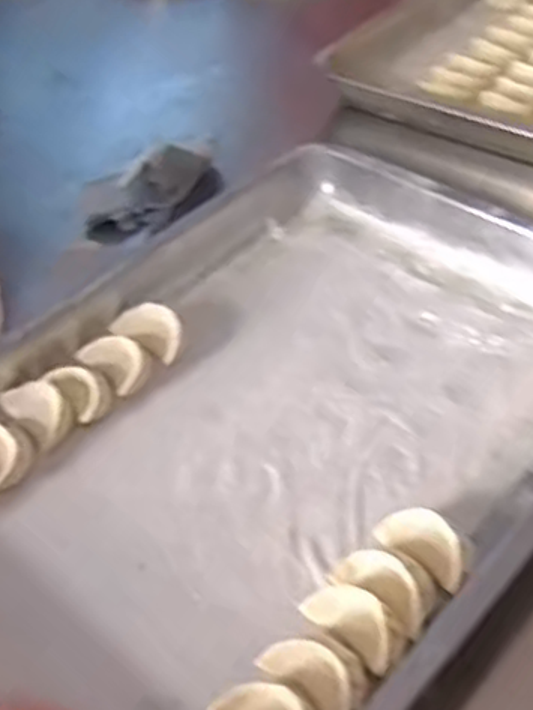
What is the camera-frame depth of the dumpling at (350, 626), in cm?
45.3
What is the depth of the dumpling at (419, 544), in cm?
48.5
